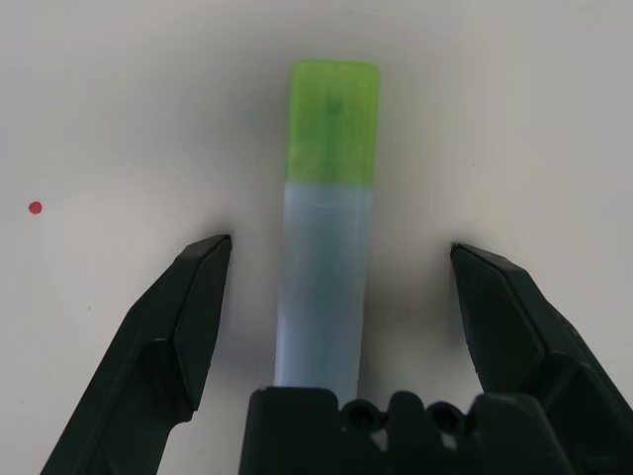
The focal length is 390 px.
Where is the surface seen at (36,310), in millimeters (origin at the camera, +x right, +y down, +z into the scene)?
(-88, 23, 122)

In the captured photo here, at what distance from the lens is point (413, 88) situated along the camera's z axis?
0.376 ft

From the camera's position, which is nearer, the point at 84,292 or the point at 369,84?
the point at 369,84

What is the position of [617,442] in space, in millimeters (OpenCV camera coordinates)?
(50, 34, 64)

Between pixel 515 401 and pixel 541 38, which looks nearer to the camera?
pixel 515 401

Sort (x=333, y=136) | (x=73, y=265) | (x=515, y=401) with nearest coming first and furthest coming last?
(x=515, y=401) → (x=333, y=136) → (x=73, y=265)

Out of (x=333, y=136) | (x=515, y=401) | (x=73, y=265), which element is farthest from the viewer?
(x=73, y=265)

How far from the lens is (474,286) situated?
0.102m

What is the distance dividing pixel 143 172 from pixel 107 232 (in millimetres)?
22

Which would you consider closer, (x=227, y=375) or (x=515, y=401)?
(x=515, y=401)

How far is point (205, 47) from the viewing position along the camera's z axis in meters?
0.117

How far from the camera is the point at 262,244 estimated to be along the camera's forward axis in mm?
118

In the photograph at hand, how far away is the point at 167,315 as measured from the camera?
0.263 ft

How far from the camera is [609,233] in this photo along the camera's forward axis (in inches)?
4.45

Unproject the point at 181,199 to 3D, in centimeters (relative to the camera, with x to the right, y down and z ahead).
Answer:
(-4.1, -1.2, 11.9)

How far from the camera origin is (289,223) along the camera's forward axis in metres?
0.106

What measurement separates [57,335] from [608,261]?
16.9cm

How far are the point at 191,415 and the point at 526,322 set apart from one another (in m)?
0.076

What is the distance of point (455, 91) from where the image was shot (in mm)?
114

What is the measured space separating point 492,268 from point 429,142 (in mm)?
42

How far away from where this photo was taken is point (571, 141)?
0.113 meters

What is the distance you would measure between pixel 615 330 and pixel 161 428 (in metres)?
0.126

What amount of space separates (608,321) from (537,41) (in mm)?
85
